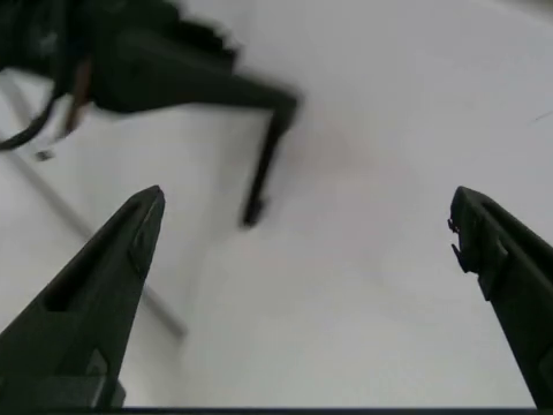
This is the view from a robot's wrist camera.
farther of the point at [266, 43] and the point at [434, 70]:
the point at [266, 43]
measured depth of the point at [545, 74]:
8 in
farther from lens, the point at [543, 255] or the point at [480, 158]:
the point at [480, 158]
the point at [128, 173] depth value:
25 in
